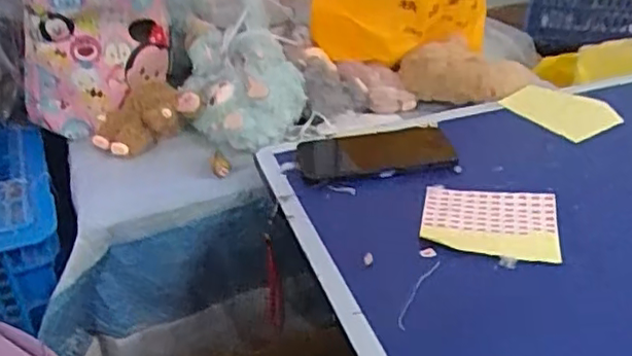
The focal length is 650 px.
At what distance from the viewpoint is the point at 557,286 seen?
53.5cm

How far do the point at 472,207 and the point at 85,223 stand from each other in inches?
15.27

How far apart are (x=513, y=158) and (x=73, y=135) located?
1.746ft

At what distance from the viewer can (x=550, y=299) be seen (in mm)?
533

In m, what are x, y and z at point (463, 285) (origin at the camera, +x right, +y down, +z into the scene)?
(0.124, 0.091, 0.548)

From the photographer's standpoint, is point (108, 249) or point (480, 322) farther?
point (108, 249)

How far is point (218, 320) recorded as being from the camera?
77.5 centimetres

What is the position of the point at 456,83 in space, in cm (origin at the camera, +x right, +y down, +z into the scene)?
(17.8, -12.0, 82.6)

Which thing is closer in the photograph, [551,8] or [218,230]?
[218,230]

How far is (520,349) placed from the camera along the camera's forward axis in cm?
52.6

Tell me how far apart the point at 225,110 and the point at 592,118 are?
421mm

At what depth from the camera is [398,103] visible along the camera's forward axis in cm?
81.5

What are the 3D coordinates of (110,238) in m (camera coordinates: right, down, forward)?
(-0.211, 0.062, 0.669)

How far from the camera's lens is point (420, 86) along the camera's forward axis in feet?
2.806

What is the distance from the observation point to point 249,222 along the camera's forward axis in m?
0.718

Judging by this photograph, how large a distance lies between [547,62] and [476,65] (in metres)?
0.593

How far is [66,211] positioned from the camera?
0.736 metres

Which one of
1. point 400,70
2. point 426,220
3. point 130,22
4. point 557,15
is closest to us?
point 426,220

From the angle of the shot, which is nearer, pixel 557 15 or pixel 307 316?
pixel 307 316

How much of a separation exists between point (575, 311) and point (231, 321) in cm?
41.2

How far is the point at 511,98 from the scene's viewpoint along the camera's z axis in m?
0.802

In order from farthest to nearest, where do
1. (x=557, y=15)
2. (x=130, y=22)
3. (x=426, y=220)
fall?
(x=557, y=15) → (x=130, y=22) → (x=426, y=220)

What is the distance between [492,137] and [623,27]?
1.170 metres
